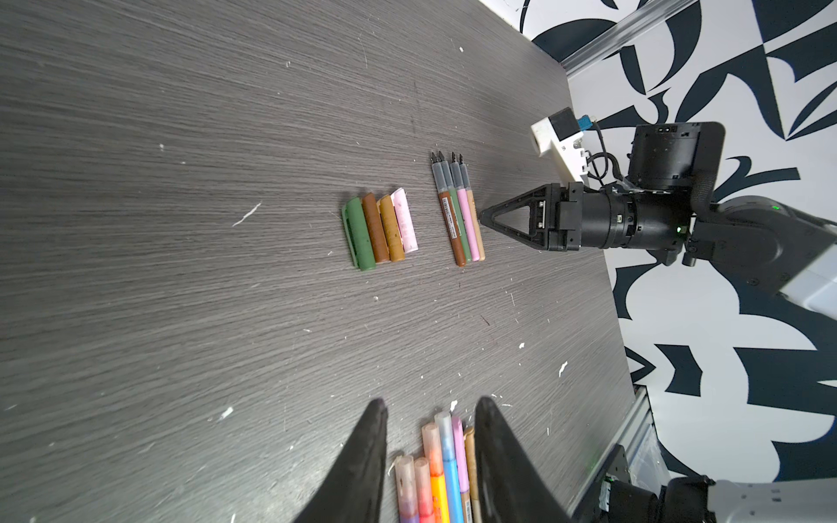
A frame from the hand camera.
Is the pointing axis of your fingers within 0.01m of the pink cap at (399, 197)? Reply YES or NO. NO
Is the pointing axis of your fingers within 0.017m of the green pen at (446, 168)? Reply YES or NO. NO
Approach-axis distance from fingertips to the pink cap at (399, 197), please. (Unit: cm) about 21.0cm
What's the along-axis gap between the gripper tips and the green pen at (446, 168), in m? about 0.272m
